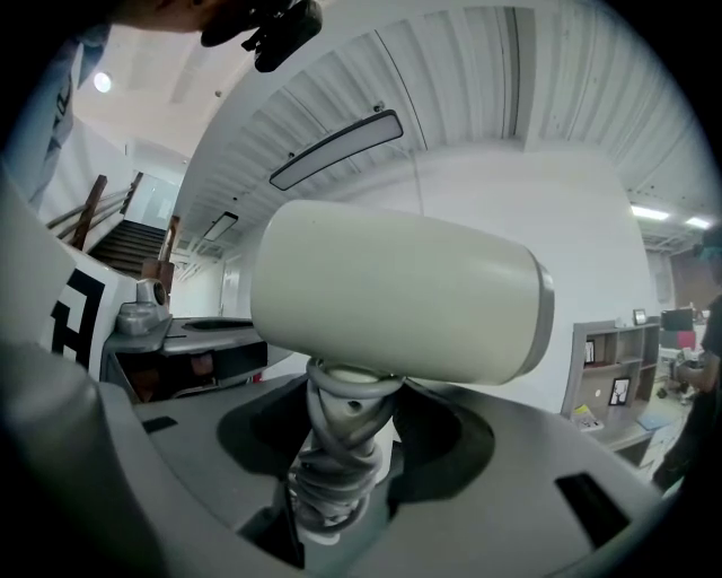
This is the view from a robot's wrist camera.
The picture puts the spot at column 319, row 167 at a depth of 1.2 m.
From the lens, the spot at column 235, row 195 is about 1.7 m away.
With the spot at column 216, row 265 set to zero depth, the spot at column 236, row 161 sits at -1.8 m.
